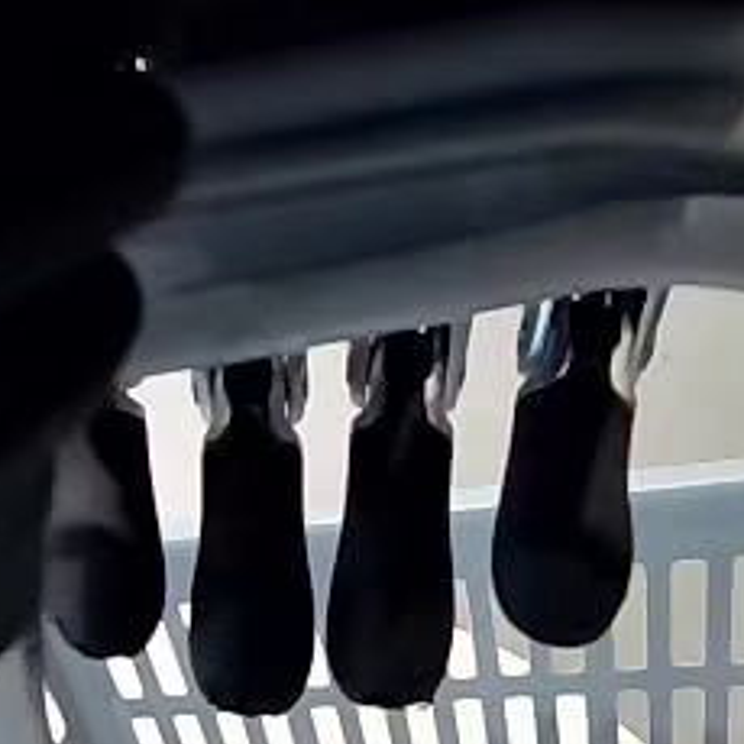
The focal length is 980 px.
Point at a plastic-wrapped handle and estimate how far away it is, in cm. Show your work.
Position in the image: (393, 580)
Edge pixels: (344, 519), (448, 519)
Apparent span = 448 - 344 = 104 px
True span ~ 1.3 cm
Depth = focal length * true span / apparent span = 980 * 1.3 / 104 = 12.2 cm
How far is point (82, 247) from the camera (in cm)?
6.1
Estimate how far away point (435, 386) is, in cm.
12.2
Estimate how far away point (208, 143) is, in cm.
6.8
